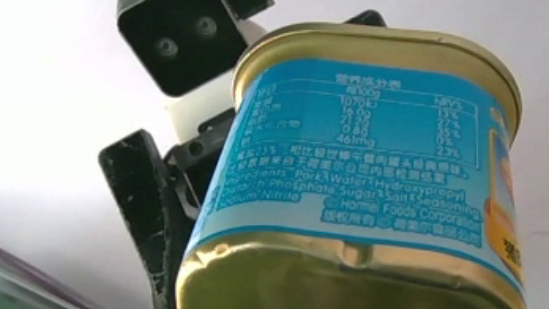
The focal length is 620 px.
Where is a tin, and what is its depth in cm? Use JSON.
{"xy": [349, 287], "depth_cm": 8.2}
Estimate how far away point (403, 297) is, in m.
0.082
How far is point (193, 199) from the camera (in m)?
0.250
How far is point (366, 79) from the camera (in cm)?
10.0
